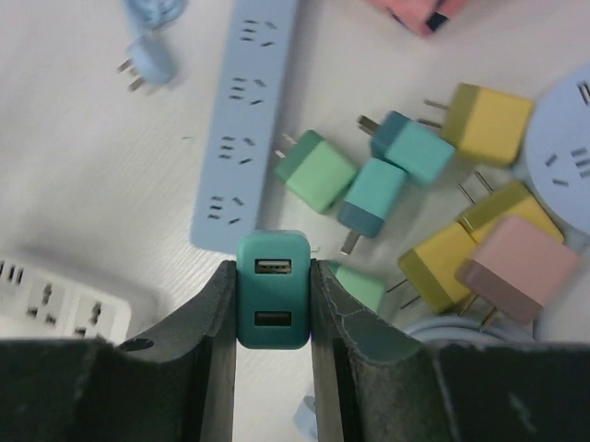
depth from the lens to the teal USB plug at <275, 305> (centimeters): 13.3
